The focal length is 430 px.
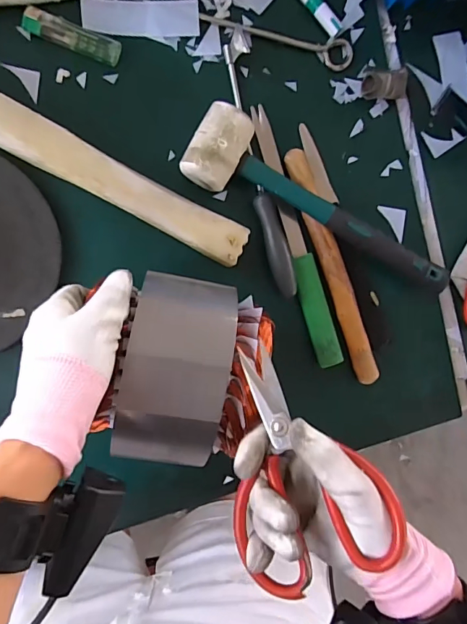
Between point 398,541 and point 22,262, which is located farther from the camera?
point 22,262

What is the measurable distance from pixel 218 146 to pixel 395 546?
334 mm

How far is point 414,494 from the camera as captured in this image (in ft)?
3.86

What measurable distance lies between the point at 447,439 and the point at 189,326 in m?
1.18

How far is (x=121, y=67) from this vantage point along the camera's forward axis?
1.362 feet

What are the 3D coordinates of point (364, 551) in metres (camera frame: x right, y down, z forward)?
(0.081, 0.148, 0.268)

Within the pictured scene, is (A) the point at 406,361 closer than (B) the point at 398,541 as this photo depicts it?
No

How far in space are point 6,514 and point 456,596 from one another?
0.27m

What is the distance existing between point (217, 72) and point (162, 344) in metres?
0.29

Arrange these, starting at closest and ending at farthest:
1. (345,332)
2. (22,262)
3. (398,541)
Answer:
(398,541), (22,262), (345,332)

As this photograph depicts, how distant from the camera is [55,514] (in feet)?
0.86

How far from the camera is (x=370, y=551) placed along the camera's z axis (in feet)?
0.87

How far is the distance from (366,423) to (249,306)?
0.718ft

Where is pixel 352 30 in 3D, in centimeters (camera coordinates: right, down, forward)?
(12.1, -28.5, 44.0)

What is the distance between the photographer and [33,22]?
0.39 meters

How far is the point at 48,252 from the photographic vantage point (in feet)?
1.32

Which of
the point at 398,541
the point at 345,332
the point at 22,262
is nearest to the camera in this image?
the point at 398,541

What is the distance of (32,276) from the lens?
403 millimetres

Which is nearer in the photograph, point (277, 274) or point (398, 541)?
point (398, 541)

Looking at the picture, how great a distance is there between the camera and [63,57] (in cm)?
40.6

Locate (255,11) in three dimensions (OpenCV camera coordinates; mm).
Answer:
(22, -294, 426)

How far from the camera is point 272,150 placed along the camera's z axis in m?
0.44

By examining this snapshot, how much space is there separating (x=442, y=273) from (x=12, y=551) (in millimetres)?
413
